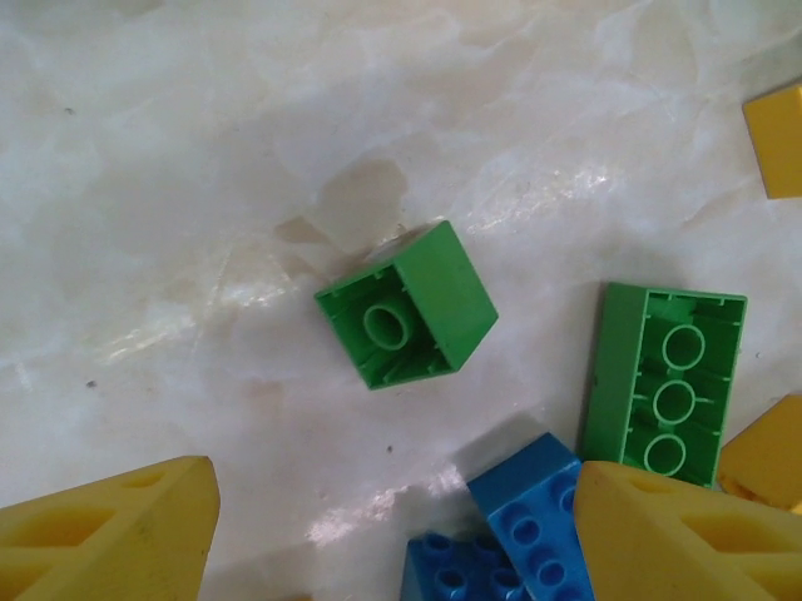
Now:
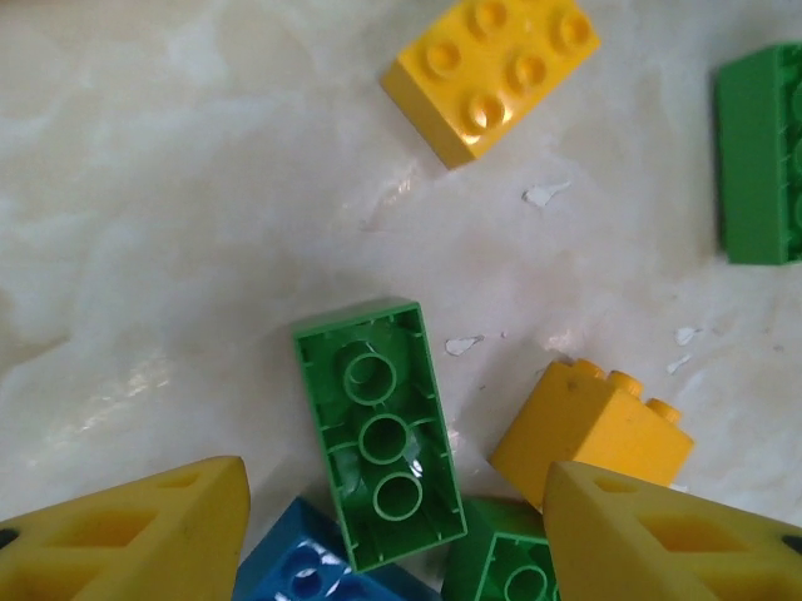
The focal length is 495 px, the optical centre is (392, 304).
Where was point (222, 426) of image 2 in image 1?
[517, 348]
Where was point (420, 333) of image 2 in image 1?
[738, 323]
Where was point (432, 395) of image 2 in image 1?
[728, 378]
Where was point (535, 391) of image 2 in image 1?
[768, 414]
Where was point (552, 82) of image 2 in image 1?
out of view
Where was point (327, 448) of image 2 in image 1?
[633, 392]
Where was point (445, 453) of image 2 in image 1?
[718, 432]
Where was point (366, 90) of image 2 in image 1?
[729, 109]
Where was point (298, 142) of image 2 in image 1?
[662, 134]
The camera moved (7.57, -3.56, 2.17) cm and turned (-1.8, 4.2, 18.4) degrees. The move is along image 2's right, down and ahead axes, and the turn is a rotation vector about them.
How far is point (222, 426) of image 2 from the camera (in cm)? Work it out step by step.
Same point in image 1: (517, 348)
Lens distortion: small
Without the rotation = (517, 348) rotated by (1.8, -4.2, -18.4) degrees = (484, 297)
Parallax in x = 484 - 222 = 262 px
Pixels from centre = 484 - 392 = 92 px
Depth = (focal length * move right - pixels from centre * move ahead) / parallax = (495 * 7.57 - 92 * 2.17) / 262 = (3747.15 - 199.64) / 262 = 3547.51 / 262 = 13.5 cm
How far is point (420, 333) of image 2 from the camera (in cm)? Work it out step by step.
Same point in image 1: (738, 323)
Lens distortion: small
Without the rotation = (738, 323) rotated by (1.8, -4.2, -18.4) degrees = (674, 207)
Parallax in x = 674 - 420 = 254 px
Pixels from centre = 674 - 392 = 282 px
Depth = (focal length * move right - pixels from centre * move ahead) / parallax = (495 * 7.57 - 282 * 2.17) / 254 = (3747.15 - 611.94) / 254 = 3135.21 / 254 = 12.3 cm
